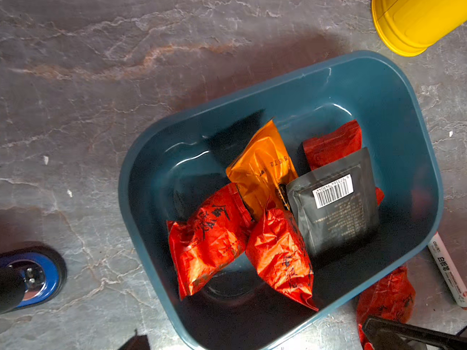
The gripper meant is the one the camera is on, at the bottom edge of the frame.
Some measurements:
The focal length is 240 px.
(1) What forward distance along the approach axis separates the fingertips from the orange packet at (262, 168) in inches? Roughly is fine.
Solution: 5
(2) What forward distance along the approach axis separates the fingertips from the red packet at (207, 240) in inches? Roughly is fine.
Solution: 3
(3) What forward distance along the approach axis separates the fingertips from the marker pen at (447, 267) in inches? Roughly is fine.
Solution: 6
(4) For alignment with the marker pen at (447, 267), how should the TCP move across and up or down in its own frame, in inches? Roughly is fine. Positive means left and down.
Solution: (-9, 4)
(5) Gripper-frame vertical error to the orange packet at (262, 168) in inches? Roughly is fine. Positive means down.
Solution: -1
